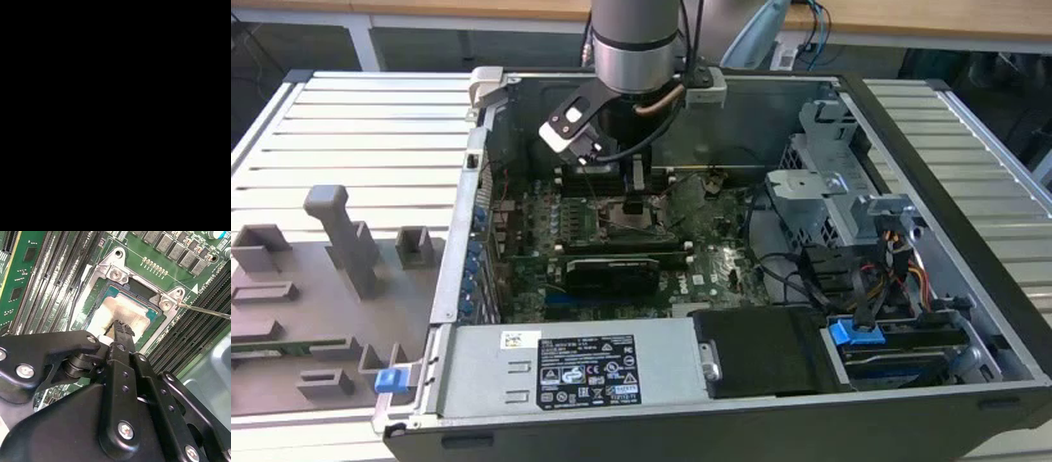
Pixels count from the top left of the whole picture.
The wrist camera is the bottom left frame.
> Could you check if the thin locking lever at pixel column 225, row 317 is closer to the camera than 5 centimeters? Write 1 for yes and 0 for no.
0
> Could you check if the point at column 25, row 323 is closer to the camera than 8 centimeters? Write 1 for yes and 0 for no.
0
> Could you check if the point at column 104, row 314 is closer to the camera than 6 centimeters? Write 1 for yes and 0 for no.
0
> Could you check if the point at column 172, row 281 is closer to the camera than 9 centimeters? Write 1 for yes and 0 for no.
0
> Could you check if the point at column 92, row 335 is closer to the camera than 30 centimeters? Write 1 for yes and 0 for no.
1
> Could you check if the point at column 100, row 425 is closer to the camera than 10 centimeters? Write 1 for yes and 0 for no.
1
